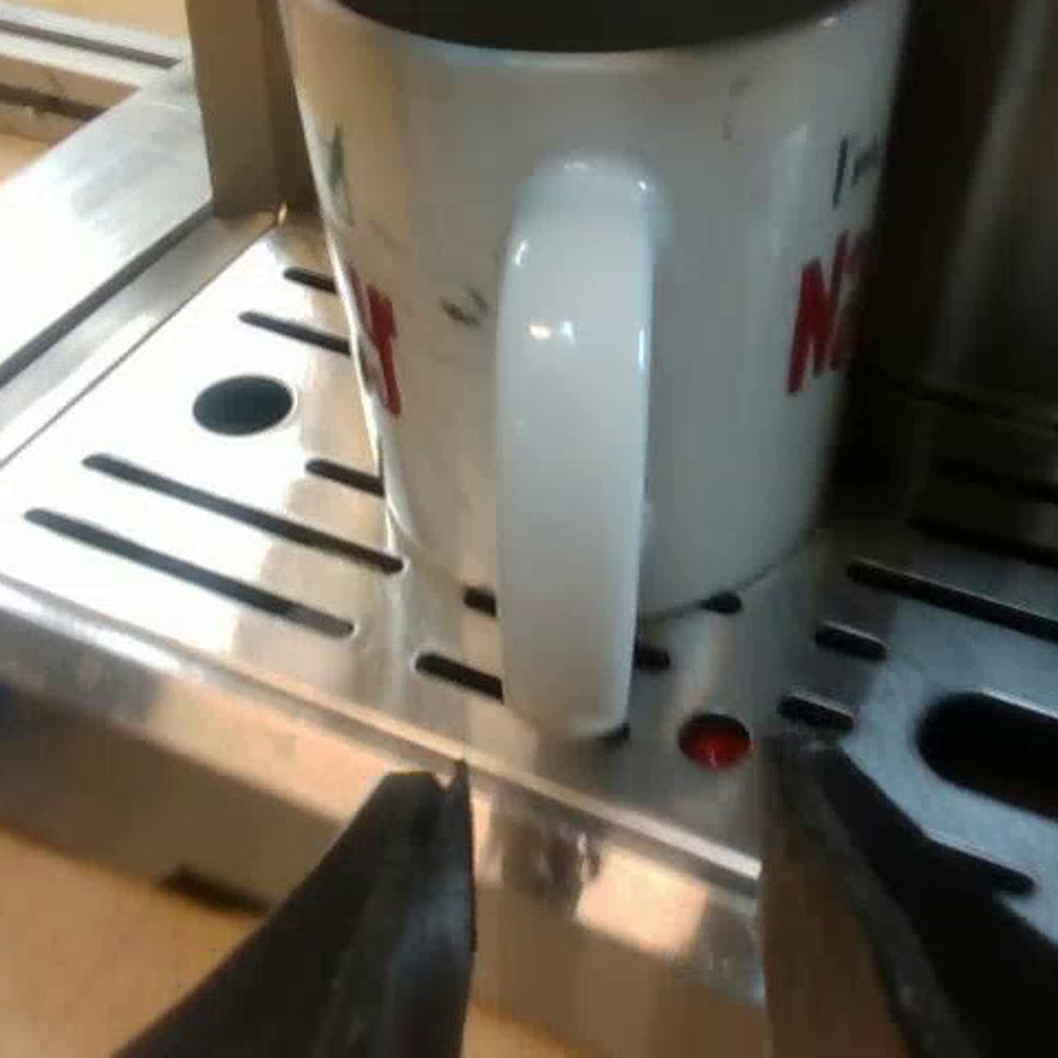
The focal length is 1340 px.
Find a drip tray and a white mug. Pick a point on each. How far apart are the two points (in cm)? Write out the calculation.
Drip tray: pixel (168, 644), depth ≈ 22.5 cm
White mug: pixel (600, 252), depth ≈ 15.9 cm
Offset across the image ≈ 8.8 cm
Depth offset = 22.5 - 15.9 = 6.6 cm
Distance = sqrt(offset across the image^2 + depth offset^2) = sqrt(8.8^2 + 6.6^2) = 11.0 cm
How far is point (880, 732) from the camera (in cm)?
21.5
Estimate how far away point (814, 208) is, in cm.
18.6
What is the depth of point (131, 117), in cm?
35.9
